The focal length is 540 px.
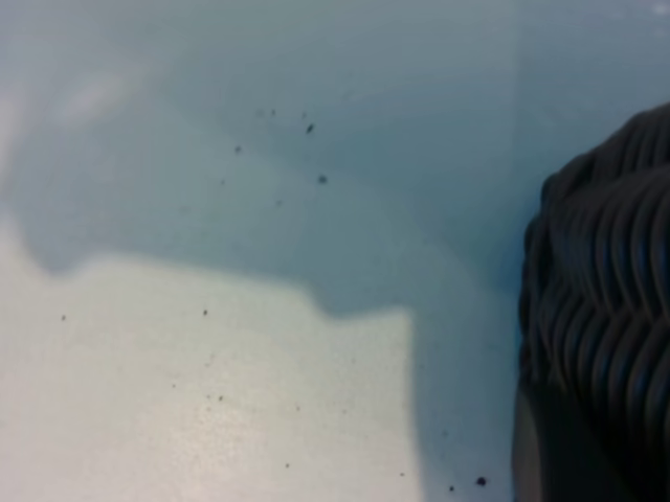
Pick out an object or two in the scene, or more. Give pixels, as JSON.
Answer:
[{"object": "basket", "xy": [607, 293]}]

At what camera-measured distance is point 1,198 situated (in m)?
0.120
